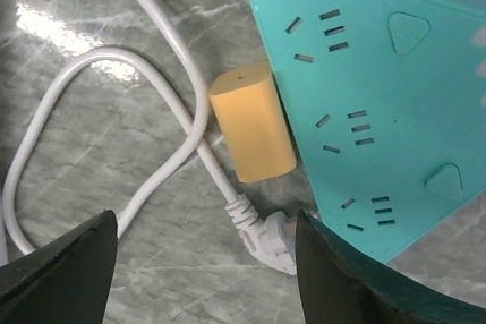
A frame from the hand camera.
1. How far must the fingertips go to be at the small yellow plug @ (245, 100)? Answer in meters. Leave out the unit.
0.056
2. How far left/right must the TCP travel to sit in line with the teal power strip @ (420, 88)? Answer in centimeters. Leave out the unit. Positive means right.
+8.3
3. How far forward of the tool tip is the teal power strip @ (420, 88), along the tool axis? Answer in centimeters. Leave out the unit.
5.2
